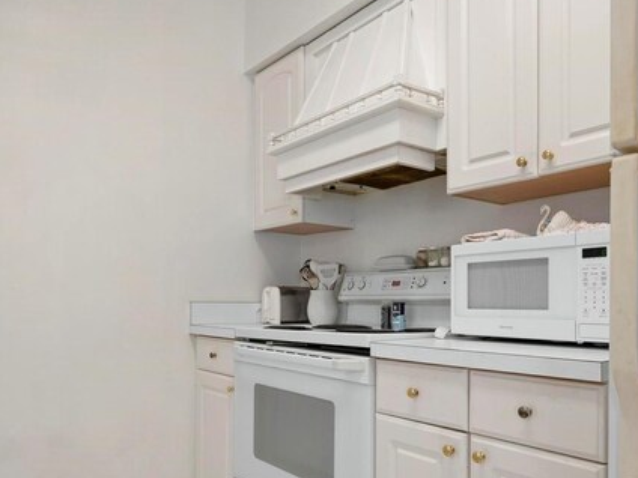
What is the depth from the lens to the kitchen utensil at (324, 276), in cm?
256.8
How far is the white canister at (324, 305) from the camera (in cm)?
255.9
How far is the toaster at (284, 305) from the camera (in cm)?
272.5
